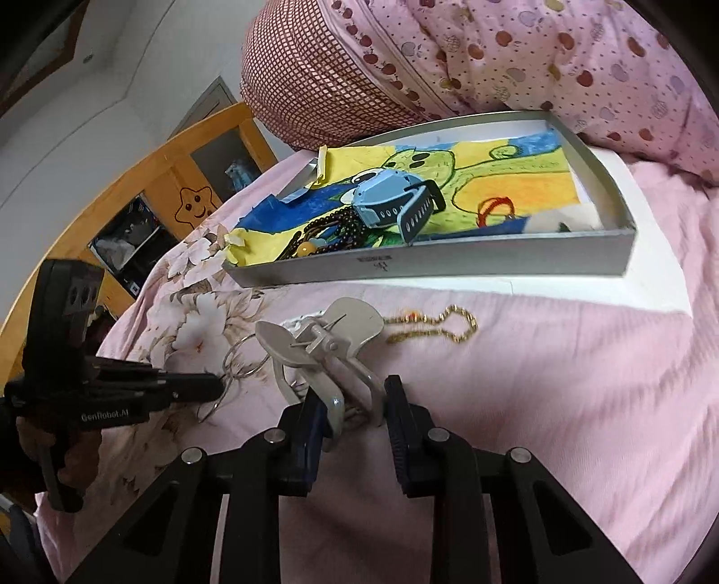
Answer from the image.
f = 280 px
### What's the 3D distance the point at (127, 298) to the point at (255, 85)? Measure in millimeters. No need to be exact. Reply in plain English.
Between the point at (127, 298) and the point at (255, 85), the distance is 444 mm.

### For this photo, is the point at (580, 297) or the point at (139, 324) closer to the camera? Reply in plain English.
Comparing the point at (580, 297) with the point at (139, 324), the nearer to the camera is the point at (580, 297).

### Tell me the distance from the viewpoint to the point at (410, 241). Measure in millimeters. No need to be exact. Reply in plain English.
Measured from the camera, the point at (410, 241) is 147 mm away.

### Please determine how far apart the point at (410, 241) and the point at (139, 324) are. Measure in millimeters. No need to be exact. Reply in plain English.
The point at (410, 241) and the point at (139, 324) are 397 mm apart.

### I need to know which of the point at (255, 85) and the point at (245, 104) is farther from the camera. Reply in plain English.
Depth comparison of the point at (255, 85) and the point at (245, 104): the farther is the point at (245, 104).

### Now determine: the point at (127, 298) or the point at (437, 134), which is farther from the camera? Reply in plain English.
Of the point at (127, 298) and the point at (437, 134), the one sitting further away is the point at (127, 298).

